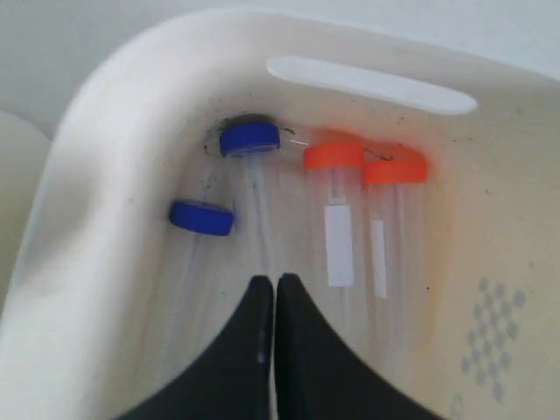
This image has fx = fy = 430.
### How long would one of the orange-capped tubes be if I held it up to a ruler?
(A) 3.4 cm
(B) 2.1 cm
A

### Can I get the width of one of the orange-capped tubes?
1.6 cm.

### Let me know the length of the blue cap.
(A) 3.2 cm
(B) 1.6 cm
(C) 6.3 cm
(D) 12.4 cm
A

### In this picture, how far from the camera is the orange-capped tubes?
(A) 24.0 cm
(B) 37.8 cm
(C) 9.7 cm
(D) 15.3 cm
A

